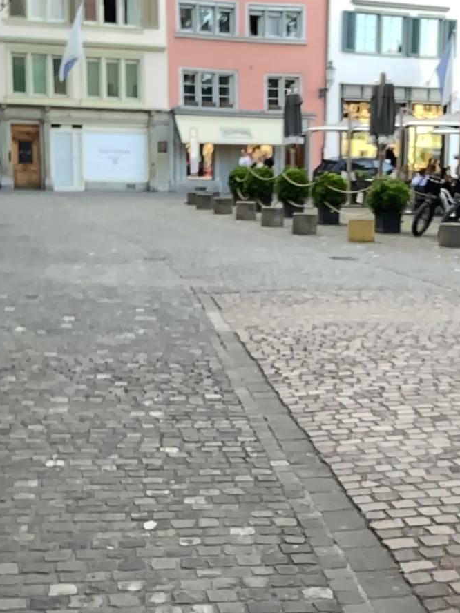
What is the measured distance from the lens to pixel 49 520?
3997mm

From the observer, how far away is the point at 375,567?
11.9 ft

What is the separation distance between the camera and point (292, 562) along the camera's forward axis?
12.1 ft

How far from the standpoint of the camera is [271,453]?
4.94 m
